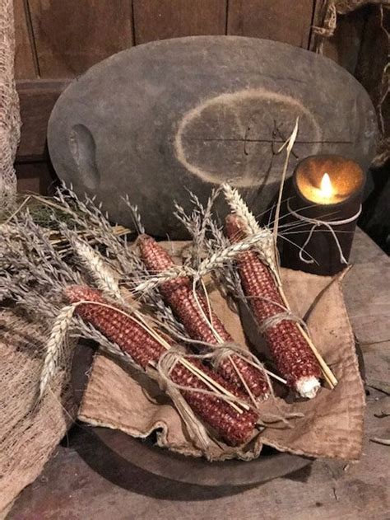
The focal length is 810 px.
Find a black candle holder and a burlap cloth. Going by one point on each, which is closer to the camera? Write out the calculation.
Black candle holder: at (322, 214), depth ≈ 83.4 cm
Burlap cloth: at (305, 434), depth ≈ 66.9 cm
Depths: 66.9 < 83.4
Answer: burlap cloth
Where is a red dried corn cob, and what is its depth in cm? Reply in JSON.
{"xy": [178, 374], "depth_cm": 70.8}
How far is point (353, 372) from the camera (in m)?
0.701
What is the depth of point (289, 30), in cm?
100.9
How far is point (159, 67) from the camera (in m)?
0.915
